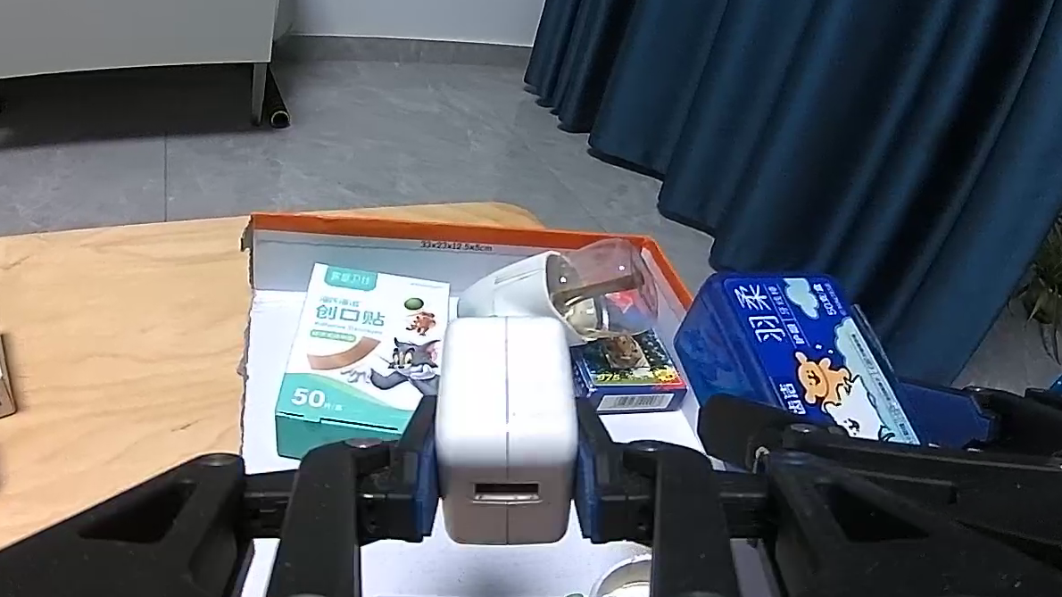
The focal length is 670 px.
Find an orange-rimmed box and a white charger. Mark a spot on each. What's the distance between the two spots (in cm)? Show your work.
Orange-rimmed box: pixel (287, 245), depth: about 33.3 cm
White charger: pixel (506, 418), depth: about 12.1 cm
Difference in the image plane: about 12.0 cm
Depth difference = 33.3 - 12.1 = 21.2 cm
Total distance = sqrt(difference in the image plane^2 + depth difference^2) = sqrt(12.0^2 + 21.2^2) = 24.4 cm
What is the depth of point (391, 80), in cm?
162.4
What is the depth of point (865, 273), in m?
1.004
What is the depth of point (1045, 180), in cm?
66.4
